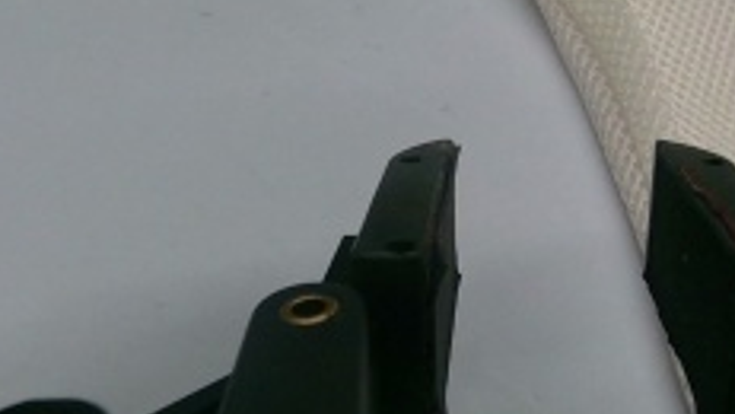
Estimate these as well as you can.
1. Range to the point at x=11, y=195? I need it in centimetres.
18 centimetres.
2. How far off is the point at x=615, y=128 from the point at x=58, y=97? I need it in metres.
0.16 metres.
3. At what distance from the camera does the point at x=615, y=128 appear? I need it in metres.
0.20 metres.
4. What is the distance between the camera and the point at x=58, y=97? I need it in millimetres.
198 millimetres.
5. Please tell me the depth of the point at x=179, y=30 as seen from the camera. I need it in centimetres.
21 centimetres.
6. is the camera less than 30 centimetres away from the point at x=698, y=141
Yes.
